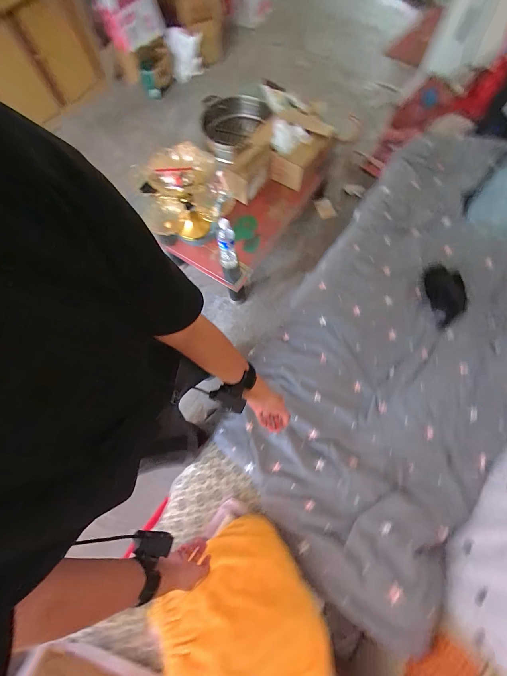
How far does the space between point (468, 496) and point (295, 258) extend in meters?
1.288

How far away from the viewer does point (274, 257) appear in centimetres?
159.4

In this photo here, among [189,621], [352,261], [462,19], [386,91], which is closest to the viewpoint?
[189,621]

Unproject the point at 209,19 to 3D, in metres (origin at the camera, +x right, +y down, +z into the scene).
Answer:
(-0.289, -2.075, 1.767)

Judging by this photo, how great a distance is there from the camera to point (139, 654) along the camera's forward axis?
0.732m

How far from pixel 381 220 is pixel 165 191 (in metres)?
0.844

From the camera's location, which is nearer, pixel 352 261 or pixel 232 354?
pixel 232 354

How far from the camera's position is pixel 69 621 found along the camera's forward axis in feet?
1.034

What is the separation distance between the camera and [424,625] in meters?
0.602

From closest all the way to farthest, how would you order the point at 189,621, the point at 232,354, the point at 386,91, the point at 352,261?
the point at 232,354 < the point at 189,621 < the point at 352,261 < the point at 386,91

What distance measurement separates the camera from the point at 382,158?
161.3 centimetres

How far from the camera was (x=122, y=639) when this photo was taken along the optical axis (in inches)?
29.29

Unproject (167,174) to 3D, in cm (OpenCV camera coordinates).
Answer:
(-30.7, -58.2, 96.5)

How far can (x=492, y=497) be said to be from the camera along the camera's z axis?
2.203ft

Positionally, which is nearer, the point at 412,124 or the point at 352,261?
the point at 352,261

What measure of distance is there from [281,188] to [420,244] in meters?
0.669

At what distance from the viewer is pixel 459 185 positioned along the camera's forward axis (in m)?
1.095

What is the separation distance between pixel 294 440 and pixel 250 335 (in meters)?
0.782

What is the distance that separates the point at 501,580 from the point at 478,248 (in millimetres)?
1024

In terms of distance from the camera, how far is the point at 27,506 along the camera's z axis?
36.6 centimetres

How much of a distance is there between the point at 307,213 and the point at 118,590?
5.782 feet

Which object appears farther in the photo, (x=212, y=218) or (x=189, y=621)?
(x=212, y=218)

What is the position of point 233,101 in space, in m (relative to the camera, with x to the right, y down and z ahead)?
(-0.103, -1.232, 1.414)
